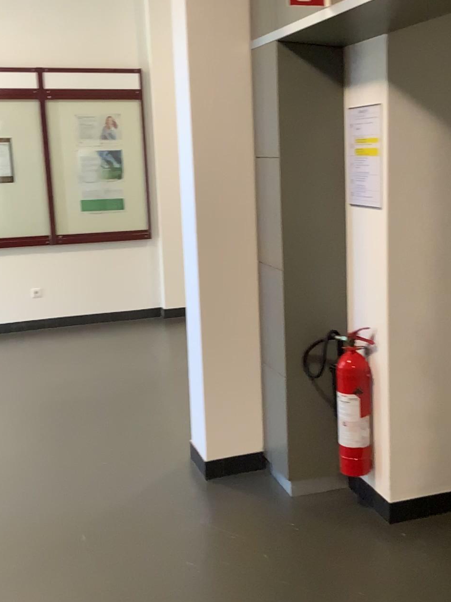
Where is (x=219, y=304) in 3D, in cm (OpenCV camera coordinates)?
(-3, 2, 378)

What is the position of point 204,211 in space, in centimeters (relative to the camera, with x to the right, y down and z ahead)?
(-10, -44, 373)

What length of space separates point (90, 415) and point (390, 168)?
264 centimetres

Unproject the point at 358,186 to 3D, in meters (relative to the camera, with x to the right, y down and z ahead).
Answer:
(0.59, -0.51, 3.33)

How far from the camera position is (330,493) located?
3591mm

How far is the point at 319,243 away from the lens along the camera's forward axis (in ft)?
11.2

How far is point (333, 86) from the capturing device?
328cm

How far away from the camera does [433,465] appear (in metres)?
3.34

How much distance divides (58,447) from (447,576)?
89.4 inches

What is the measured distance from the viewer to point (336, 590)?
284 cm

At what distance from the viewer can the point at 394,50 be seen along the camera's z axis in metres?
2.92

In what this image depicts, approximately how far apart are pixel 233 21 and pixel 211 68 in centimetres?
23

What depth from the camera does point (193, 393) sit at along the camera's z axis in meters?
3.89

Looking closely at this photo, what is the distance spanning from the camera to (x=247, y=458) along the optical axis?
12.7ft

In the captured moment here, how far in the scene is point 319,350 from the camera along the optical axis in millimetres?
3515

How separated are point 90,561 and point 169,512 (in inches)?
19.3
